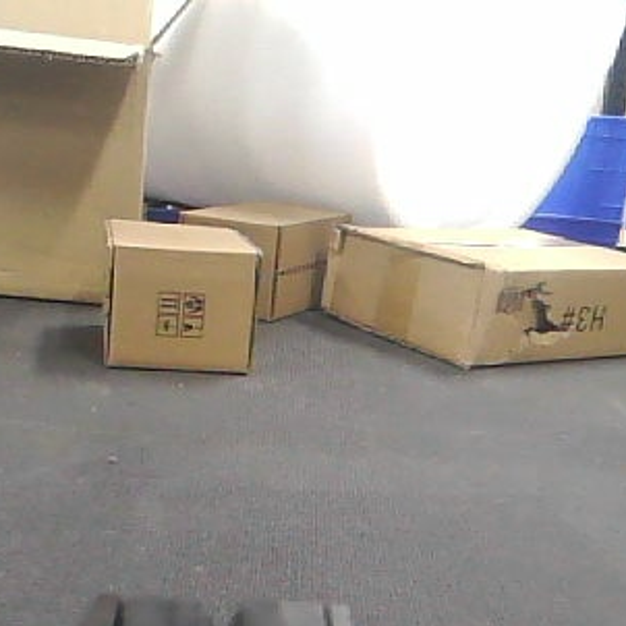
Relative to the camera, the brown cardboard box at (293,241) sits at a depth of 97.4 centimeters.
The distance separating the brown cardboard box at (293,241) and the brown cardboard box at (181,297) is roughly 25.0 centimeters.
